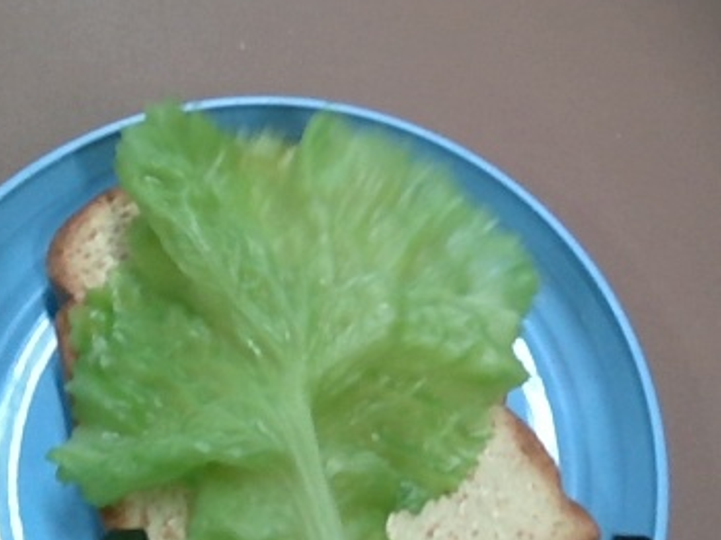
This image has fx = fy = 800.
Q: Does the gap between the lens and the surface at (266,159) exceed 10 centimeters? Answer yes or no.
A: Yes
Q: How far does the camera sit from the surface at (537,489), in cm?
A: 21.0
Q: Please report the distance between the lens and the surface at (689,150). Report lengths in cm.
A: 31.3
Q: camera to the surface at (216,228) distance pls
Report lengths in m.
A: 0.201
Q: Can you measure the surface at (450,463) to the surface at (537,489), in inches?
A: 1.0
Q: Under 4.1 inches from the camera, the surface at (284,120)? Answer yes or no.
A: No
